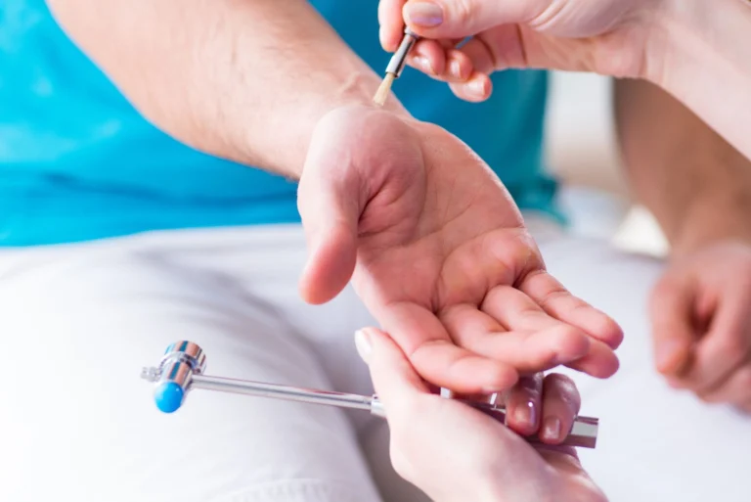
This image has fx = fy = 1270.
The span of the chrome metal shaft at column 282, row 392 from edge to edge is 0.006 meters.
